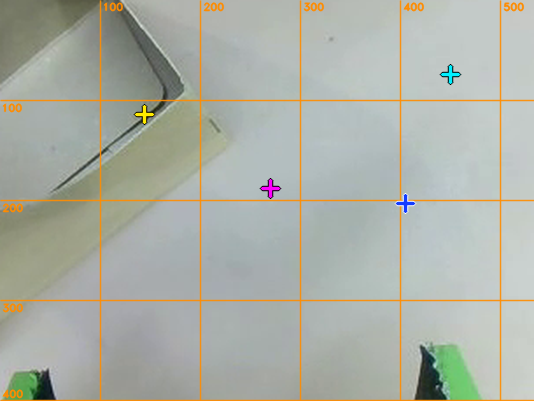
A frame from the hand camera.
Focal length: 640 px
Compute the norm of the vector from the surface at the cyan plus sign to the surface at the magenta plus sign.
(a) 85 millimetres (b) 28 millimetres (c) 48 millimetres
a

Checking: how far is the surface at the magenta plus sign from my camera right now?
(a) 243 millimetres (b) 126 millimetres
a

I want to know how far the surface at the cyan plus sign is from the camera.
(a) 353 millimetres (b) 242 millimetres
b

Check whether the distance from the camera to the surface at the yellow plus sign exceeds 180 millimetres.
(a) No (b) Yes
b

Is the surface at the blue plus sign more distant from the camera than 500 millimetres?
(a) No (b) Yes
a

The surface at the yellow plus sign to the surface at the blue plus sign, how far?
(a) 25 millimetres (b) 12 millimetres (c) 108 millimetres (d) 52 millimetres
c

